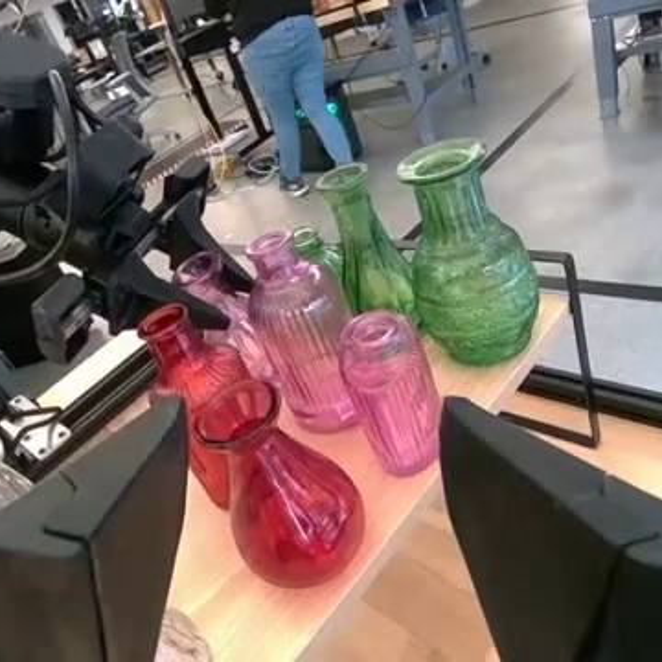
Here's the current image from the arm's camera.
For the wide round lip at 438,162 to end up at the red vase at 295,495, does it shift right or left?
left
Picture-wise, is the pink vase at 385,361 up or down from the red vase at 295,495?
up
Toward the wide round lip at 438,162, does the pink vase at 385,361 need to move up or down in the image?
up
